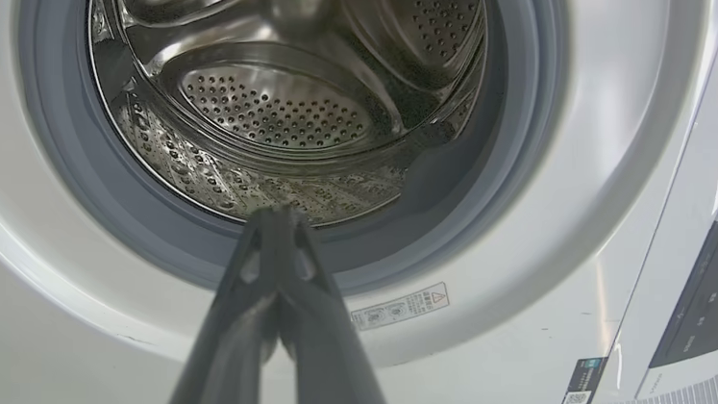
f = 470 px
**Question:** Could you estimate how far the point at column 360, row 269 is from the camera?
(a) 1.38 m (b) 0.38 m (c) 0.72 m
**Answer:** (b) 0.38 m

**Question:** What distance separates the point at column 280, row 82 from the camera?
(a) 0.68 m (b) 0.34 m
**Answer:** (a) 0.68 m

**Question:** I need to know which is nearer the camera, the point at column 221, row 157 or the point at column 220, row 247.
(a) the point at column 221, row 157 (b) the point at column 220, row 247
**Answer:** (b) the point at column 220, row 247

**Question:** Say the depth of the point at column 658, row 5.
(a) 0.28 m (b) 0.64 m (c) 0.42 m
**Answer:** (a) 0.28 m

